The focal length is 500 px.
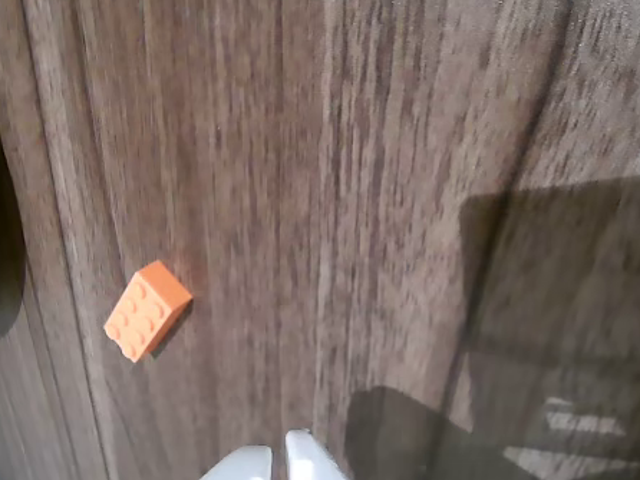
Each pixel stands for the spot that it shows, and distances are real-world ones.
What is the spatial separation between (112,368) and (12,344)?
0.08 metres

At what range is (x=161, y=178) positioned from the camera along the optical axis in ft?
0.48

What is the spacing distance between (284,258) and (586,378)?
0.07m

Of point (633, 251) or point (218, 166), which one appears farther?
point (218, 166)

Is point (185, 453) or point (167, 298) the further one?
point (185, 453)

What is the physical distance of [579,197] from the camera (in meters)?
0.10

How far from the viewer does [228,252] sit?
0.14 metres

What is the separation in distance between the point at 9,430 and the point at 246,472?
0.26m

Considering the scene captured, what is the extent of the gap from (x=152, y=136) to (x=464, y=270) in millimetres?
92

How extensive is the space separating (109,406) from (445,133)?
17.5 centimetres

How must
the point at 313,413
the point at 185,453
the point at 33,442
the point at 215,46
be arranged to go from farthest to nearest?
the point at 33,442 → the point at 185,453 → the point at 313,413 → the point at 215,46

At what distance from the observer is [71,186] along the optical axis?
166 millimetres

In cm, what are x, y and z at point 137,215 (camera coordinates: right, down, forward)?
(-5.9, -0.8, 15.5)

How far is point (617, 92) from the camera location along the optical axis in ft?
0.31

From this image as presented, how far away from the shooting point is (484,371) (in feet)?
0.39

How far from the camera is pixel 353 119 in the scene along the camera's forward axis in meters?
0.11

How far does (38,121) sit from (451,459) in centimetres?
16.6

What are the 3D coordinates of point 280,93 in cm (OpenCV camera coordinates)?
(-0.9, -3.4, 12.0)

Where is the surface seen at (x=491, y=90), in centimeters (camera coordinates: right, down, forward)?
(3.1, -2.7, 10.2)

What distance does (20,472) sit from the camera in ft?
0.90

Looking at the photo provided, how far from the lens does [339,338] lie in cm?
13.5

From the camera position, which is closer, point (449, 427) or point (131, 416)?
point (449, 427)

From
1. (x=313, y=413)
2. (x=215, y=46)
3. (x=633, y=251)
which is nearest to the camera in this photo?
(x=633, y=251)
